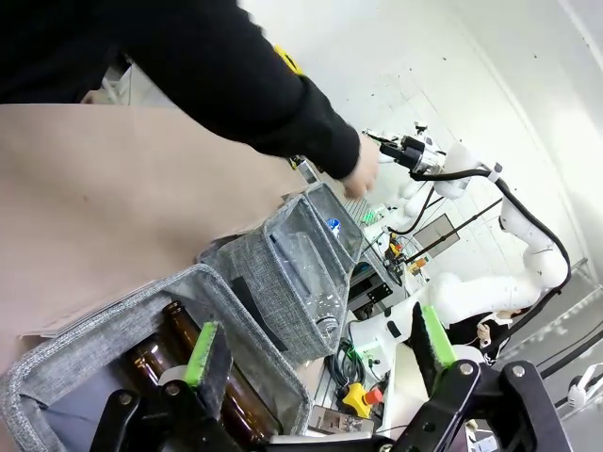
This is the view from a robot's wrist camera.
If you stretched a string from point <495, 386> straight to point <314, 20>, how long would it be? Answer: 294.9 cm
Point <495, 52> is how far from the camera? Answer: 255.0 cm
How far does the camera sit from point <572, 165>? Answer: 245.0 cm
